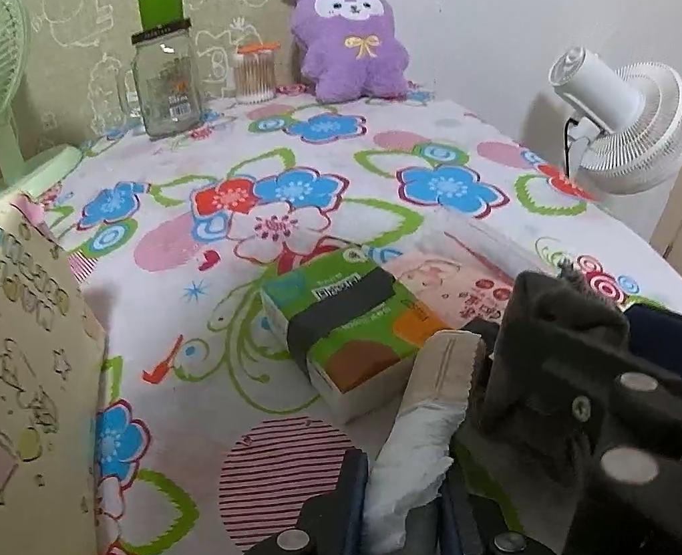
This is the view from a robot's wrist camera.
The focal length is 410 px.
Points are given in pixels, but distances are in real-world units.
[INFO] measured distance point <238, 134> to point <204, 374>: 31.5 centimetres
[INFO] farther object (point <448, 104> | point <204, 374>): Point <448, 104>
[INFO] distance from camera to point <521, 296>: 10.3 centimetres
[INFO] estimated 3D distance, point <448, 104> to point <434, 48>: 21.8 centimetres
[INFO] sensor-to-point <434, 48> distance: 61.0 centimetres
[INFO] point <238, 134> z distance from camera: 41.8 centimetres
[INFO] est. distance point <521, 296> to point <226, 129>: 41.9 centimetres
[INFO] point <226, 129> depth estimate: 43.8 centimetres
